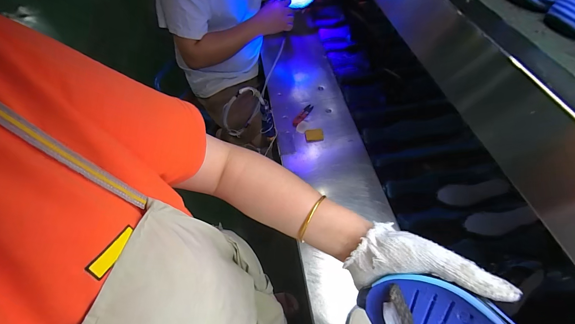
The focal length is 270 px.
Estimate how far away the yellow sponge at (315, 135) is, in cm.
76.5
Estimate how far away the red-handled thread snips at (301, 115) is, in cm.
81.5
